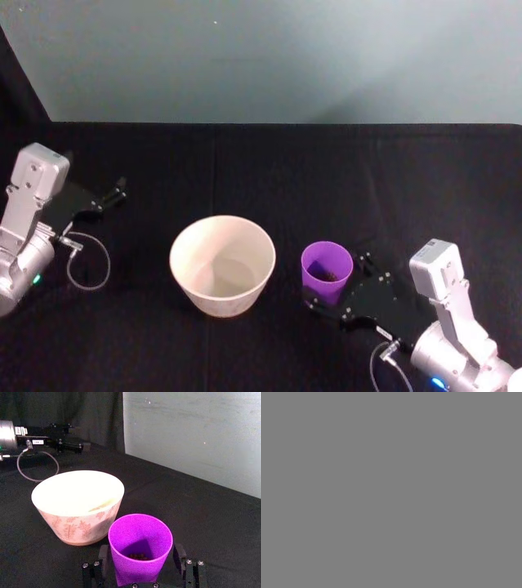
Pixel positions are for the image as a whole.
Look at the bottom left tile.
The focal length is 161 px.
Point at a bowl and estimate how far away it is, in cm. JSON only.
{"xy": [78, 527], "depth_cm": 20.1}
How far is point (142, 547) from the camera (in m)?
0.170
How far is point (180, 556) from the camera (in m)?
0.141
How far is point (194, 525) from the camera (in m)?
0.302
